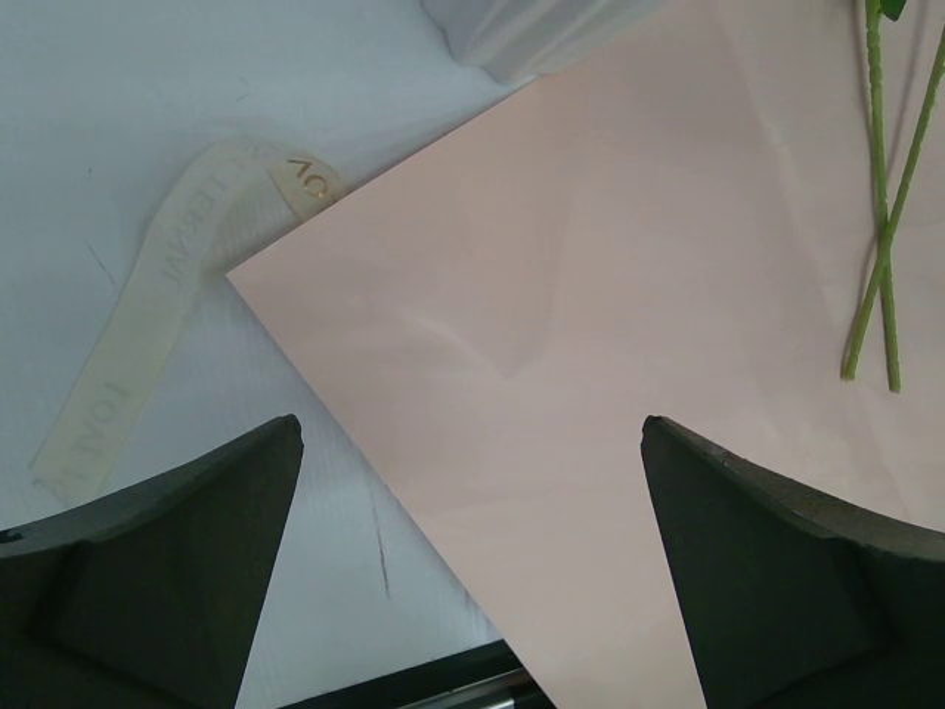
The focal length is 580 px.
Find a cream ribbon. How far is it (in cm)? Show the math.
Position in the image: (247, 191)
Endpoints: (32, 466), (291, 149)
Size in the image = √((291 − 32)² + (466 − 149)²) = 409 px
Actual size ≈ 16.5 cm
Distance from the camera = focal length × actual size / size in the image = 580 × 16.5 / 409 = 23.4 cm
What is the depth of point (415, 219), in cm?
25.5
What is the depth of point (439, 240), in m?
0.261
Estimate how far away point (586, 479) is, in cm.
30.8
